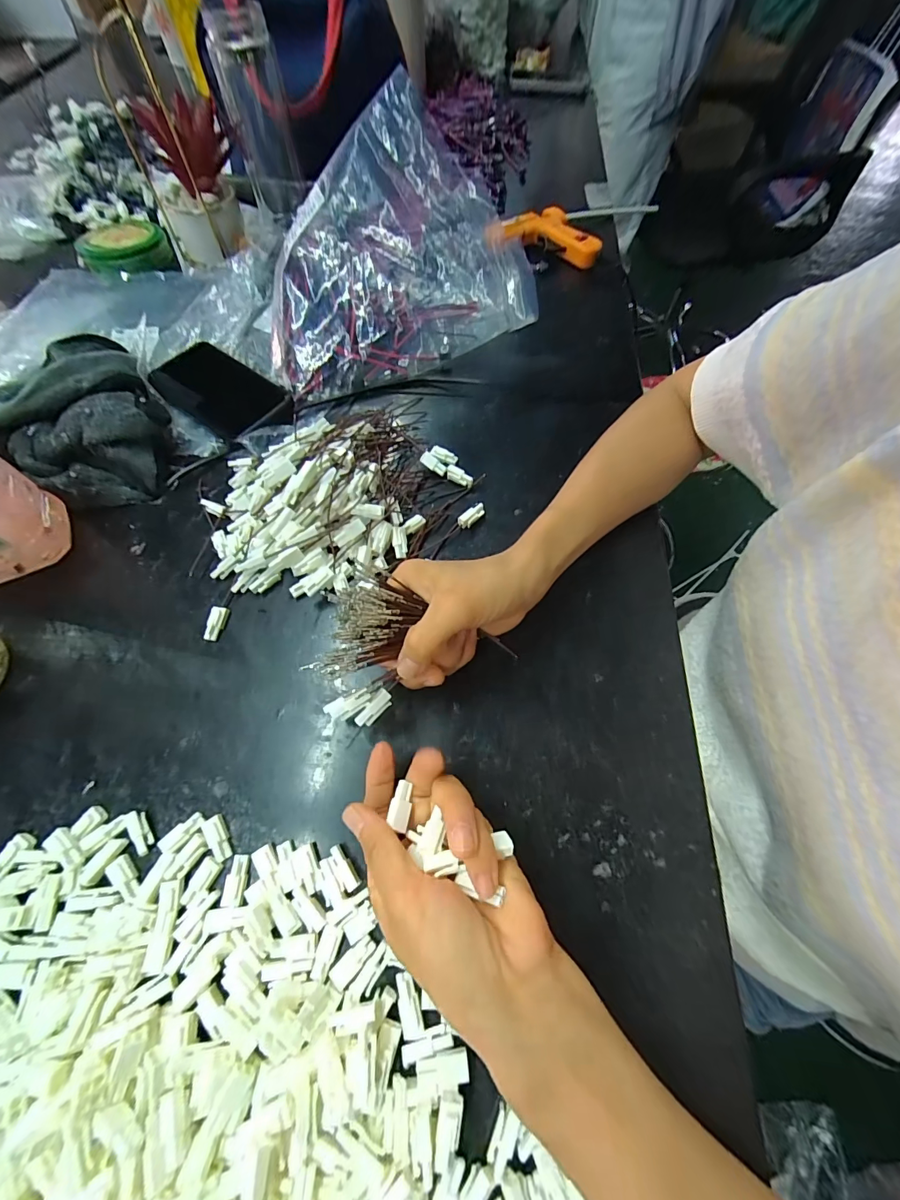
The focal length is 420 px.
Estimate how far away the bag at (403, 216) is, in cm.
39.2
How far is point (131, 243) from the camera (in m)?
0.51
